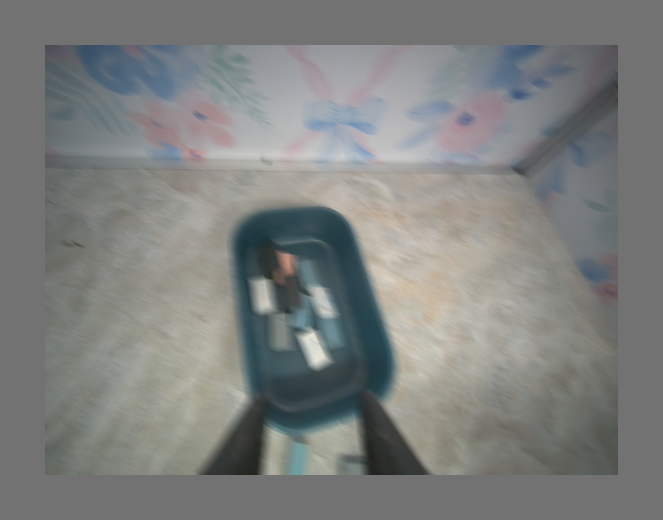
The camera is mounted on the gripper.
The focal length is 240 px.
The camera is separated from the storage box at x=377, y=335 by 30.0 cm.
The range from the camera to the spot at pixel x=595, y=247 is 54.8 cm.
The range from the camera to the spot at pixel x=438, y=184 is 52.7 cm.
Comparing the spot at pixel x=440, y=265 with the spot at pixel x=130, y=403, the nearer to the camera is the spot at pixel x=130, y=403.
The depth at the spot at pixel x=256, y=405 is 8.1 cm.
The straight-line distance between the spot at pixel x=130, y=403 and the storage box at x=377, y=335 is 28.6 cm.
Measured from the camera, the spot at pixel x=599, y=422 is 38.4 cm away.
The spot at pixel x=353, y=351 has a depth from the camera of 33.0 cm.
